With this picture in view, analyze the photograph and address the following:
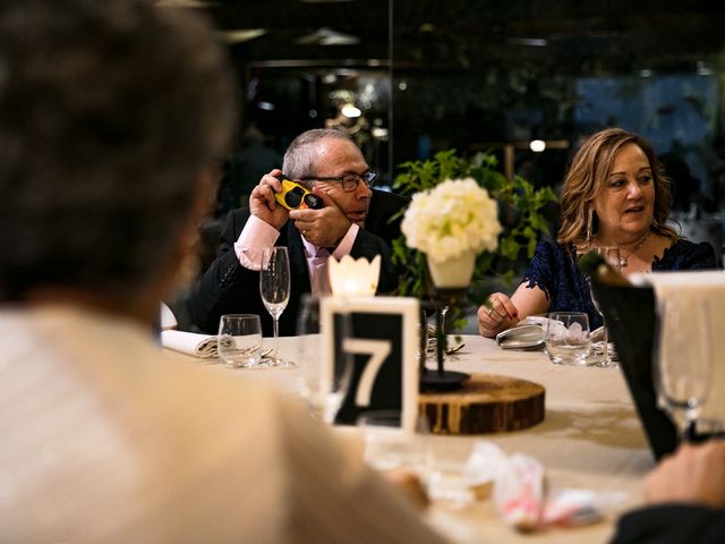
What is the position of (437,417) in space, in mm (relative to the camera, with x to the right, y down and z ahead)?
(141, 272, 2020)

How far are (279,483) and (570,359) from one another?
1.93 metres

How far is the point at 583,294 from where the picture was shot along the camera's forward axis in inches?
146

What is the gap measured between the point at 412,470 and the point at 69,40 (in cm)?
82

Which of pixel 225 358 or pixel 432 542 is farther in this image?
pixel 225 358

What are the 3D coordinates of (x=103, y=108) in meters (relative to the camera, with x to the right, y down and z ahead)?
(-0.23, -0.15, 0.97)

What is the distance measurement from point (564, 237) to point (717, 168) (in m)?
2.64

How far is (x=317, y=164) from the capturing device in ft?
13.0

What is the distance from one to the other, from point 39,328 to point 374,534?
14.8 inches

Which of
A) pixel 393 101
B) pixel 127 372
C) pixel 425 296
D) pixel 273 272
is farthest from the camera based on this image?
pixel 393 101

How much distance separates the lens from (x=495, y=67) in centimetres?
620

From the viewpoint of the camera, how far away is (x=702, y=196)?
20.2ft

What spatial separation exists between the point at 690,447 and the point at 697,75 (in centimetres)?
503

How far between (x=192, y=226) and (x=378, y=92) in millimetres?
5263

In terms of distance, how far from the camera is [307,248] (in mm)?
3816

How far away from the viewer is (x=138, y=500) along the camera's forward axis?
3.07 feet

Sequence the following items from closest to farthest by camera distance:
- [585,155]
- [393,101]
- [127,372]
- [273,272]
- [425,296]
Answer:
[127,372], [425,296], [273,272], [585,155], [393,101]

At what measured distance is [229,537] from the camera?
96cm

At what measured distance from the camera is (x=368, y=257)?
360cm

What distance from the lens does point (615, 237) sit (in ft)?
12.6

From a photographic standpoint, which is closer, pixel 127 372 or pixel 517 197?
pixel 127 372

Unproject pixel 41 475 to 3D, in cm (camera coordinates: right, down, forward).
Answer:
(-29, 18, 97)
